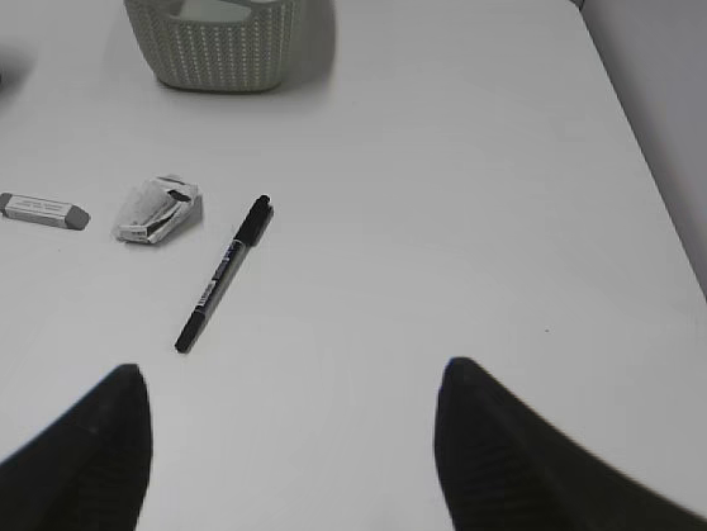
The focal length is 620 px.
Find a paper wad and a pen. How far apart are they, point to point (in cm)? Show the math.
Paper wad: pixel (156, 209), depth ≈ 43.8 cm
Pen: pixel (223, 271), depth ≈ 41.9 cm
Difference across the image ≈ 6.6 cm
Depth difference = 43.8 - 41.9 = 1.9 cm
Total distance = sqrt(difference across the image^2 + depth difference^2) = sqrt(6.6^2 + 1.9^2) = 6.9 cm
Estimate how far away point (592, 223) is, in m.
0.463
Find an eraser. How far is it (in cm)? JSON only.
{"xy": [42, 211], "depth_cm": 44.8}
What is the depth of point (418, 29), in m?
0.611
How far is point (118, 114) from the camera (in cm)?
52.8
